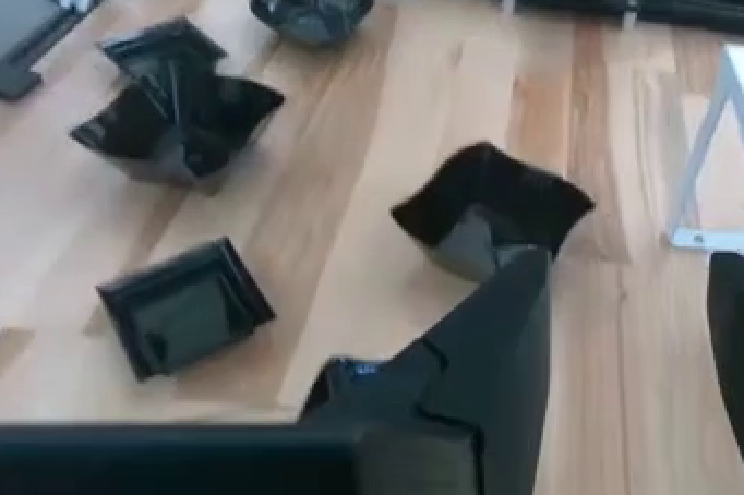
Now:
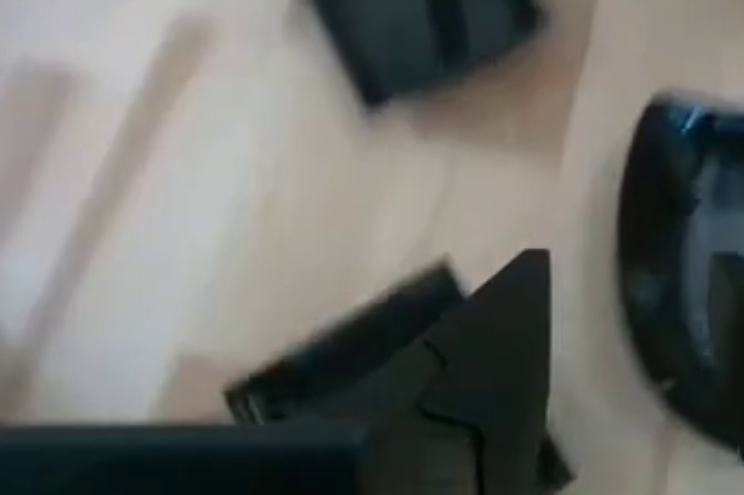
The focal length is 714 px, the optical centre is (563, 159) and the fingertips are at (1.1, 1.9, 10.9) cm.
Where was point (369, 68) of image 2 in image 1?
[144, 356]
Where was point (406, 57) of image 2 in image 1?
[173, 347]
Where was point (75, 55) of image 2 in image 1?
out of view
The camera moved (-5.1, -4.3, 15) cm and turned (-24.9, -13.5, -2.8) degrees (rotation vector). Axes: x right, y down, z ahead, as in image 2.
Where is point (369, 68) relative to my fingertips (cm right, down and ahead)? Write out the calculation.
Match in image 1: (144, 356)
Lens distortion: small
Without the rotation = (144, 356) rotated by (24.9, 13.5, 2.8) degrees = (351, 20)
Shift in y = 20 - 68 = -48 px
Pixels from centre = 20 - 159 = -139 px
Depth = (focal length * move down - pixels from centre * move ahead) / shift = (714 * (-4.3) - (-139) * 15) / (-48) = (-3070.2 - (-2085)) / (-48) = -985.2 / (-48) = 20.5 cm
Right of the camera = (x - centre x) * depth / focal length = (369 - 563) * 20.5 / 714 = -5.6 cm
Down from the camera = (y - centre y) * depth / focal length = (68 - 159) * 20.5 / 714 = -2.6 cm
From the fingertips = (right, down, depth) - fingertips = (-5.6, -2.6, 20.5) - (1.1, 1.9, 10.9) = (-6.7, -4.5, 9.6) cm
Between the fingers? no
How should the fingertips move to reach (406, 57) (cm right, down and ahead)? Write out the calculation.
Match in image 1: (173, 347)
Lens distortion: too large to triangulate
Depth by eye ~ 21.8 cm
Right of the camera = (x - centre x) * depth / focal length = (406 - 563) * 21.8 / 714 = -4.8 cm
Down from the camera = (y - centre y) * depth / focal length = (57 - 159) * 21.8 / 714 = -3.1 cm
From the fingertips = (right, down, depth) - fingertips = (-4.8, -3.1, 21.8) - (1.1, 1.9, 10.9) = (-5.9, -5.0, 10.9) cm
Between the fingers? no
